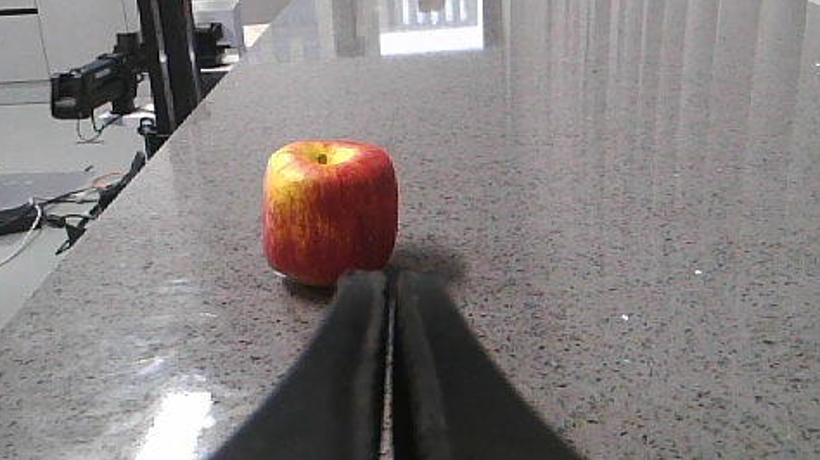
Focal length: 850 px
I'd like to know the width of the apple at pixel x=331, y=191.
Maybe 6 cm.

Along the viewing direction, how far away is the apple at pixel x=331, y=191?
I'd say 39 cm.

